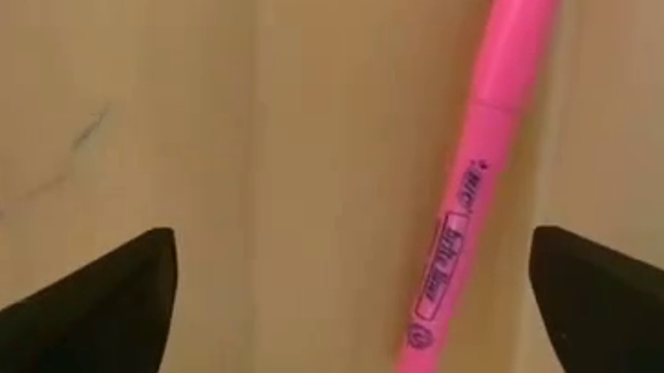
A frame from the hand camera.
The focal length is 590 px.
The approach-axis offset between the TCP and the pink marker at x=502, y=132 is 9 millimetres.
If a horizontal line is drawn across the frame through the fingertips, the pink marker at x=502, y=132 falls above it.
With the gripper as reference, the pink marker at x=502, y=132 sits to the right.
